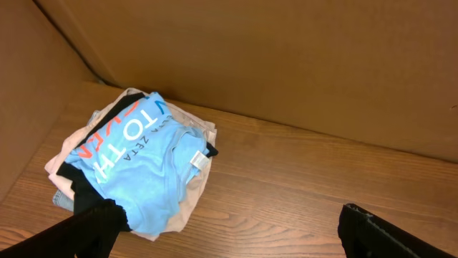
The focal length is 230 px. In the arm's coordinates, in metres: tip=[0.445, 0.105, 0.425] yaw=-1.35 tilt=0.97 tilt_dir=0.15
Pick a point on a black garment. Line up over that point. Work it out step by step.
Black garment: pixel (68, 175)
Where the gripper would land: (207, 248)
Gap right in the image ~ -0.259 m
Gap up in the image ~ 0.111 m
Image right, in the arm's axes = (cos(yaw), sin(yaw)) = (cos(-1.35), sin(-1.35)) = (0.219, -0.976)
Image up, in the arm's axes = (-sin(yaw), cos(yaw)) = (0.976, 0.219)
Move = gap right * image right + gap up * image up = -0.259 * (0.219, -0.976) + 0.111 * (0.976, 0.219) = (0.052, 0.277) m
Goal = tip + move = (0.445, 0.105) + (0.052, 0.277) = (0.497, 0.382) m
Length of the move = sqrt(0.052**2 + 0.277**2) = 0.282 m
Lined up already (within 0.02 m)? 0.282 >= 0.02, so no
